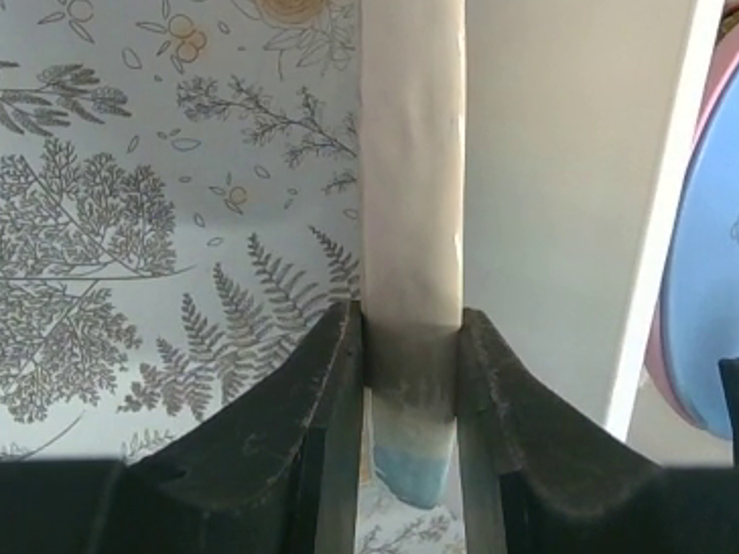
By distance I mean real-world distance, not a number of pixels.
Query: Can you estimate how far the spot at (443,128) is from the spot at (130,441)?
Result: 26.2 centimeters.
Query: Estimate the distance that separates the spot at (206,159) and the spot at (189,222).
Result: 2.6 centimeters.
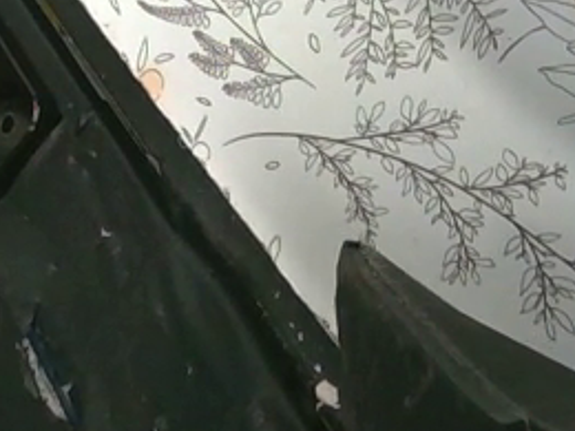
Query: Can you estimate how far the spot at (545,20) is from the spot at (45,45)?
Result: 16.2 centimeters.
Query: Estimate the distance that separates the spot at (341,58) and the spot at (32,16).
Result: 12.3 centimeters.
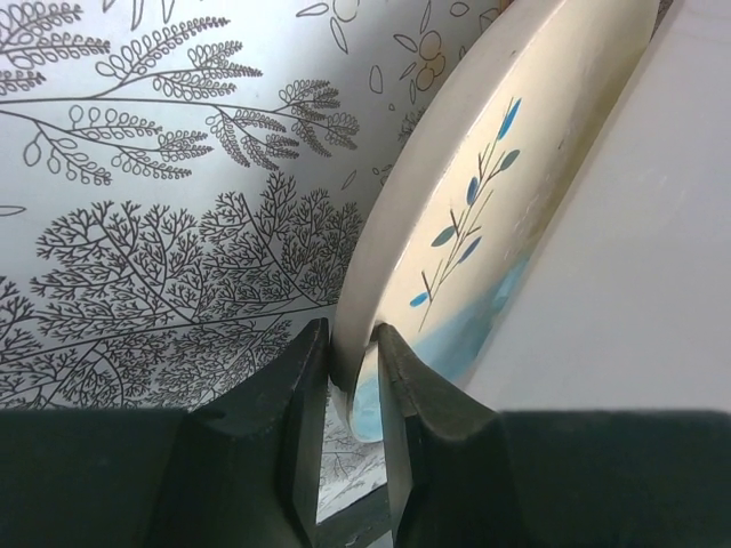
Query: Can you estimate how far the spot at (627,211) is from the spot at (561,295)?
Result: 4.5 centimeters.
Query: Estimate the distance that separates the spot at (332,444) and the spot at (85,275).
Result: 19.2 centimeters.
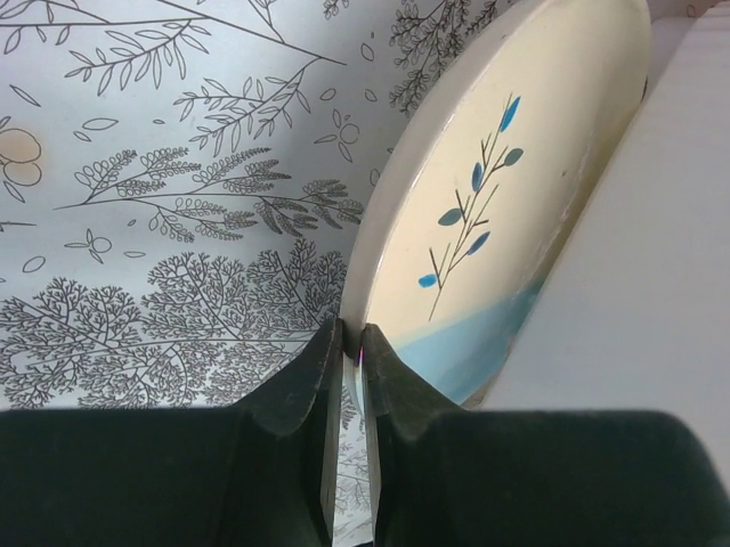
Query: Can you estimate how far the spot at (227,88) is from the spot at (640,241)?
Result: 19.1 centimeters.
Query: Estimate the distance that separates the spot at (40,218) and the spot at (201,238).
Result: 4.9 centimeters.
